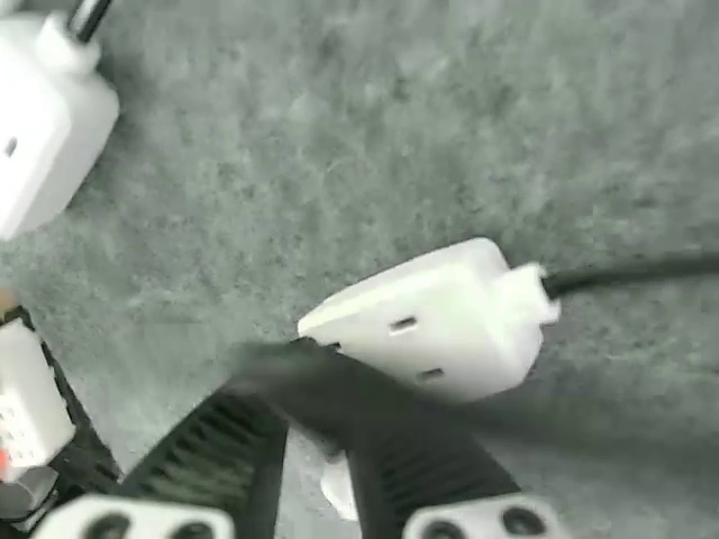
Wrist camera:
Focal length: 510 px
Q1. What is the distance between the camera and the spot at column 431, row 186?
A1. Its depth is about 4.0 inches.

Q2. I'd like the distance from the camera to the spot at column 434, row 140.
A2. 3.8 inches or so.

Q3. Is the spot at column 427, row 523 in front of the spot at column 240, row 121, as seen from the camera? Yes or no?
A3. yes

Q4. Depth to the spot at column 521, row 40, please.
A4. Depth: 3.4 inches.

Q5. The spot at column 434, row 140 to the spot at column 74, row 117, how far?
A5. 3.0 inches

